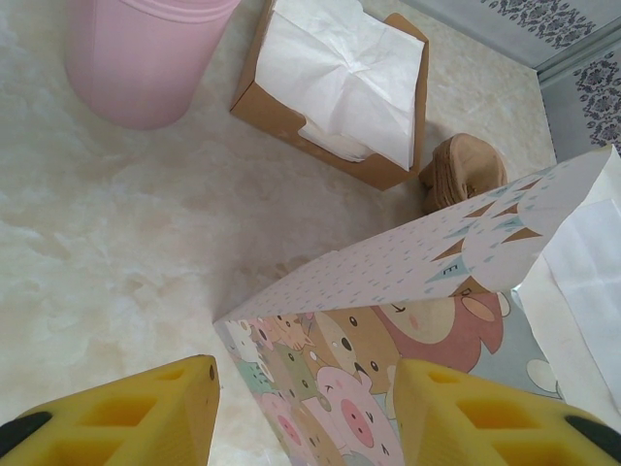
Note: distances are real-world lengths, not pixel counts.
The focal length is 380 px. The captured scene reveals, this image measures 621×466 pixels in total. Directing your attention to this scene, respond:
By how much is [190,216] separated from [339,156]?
16.9cm

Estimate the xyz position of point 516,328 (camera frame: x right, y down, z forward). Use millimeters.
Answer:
(59, 25, 104)

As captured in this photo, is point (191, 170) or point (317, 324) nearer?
point (317, 324)

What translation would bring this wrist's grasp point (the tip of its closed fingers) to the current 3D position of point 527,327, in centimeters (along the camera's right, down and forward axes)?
(5.9, -1.0, 0.8)

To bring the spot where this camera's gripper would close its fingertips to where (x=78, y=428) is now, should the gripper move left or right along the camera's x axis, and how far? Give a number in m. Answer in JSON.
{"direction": "left", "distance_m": 0.036}

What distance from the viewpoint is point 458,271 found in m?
0.13

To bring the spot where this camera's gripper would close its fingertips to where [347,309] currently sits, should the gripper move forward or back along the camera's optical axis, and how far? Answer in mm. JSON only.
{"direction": "forward", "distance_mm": 70}

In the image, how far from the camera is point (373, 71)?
0.44m

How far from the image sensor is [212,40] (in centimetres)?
26.0

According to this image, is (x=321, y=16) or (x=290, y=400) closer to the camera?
(x=290, y=400)

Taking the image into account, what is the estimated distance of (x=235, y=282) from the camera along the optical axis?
0.35m

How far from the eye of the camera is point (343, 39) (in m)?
0.43

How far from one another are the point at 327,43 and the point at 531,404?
0.42 metres

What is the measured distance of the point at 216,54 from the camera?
39.2cm

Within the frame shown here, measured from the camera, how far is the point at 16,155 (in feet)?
0.93

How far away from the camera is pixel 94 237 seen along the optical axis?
29.6 centimetres

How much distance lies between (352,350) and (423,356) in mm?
41

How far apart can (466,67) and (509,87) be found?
0.409 feet

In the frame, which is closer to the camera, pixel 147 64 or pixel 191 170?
pixel 147 64

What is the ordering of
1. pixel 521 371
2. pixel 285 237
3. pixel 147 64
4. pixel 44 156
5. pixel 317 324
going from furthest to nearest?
pixel 285 237
pixel 44 156
pixel 147 64
pixel 317 324
pixel 521 371

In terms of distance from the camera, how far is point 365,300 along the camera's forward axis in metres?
0.16

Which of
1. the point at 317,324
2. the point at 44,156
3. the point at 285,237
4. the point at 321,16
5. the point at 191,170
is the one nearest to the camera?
the point at 317,324

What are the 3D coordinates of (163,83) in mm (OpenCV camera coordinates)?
(-104, -114, 281)

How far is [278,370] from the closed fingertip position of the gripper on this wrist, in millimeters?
171

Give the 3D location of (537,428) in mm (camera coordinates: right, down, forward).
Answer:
(37, 31, 60)

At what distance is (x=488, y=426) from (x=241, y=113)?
35.9 centimetres

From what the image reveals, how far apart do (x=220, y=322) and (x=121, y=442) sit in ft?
0.85
